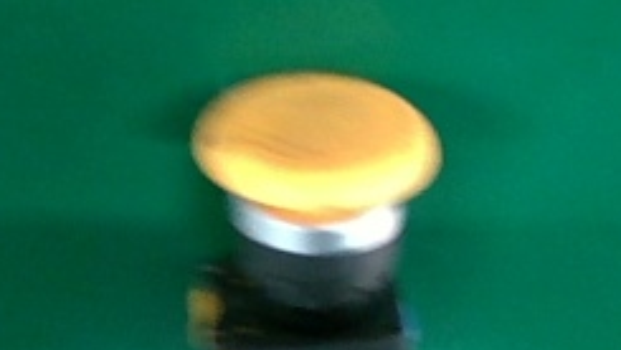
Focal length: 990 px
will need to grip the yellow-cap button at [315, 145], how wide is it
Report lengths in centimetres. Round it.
about 3 cm

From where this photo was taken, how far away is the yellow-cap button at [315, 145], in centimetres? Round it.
about 17 cm

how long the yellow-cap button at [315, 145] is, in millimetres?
about 45 mm

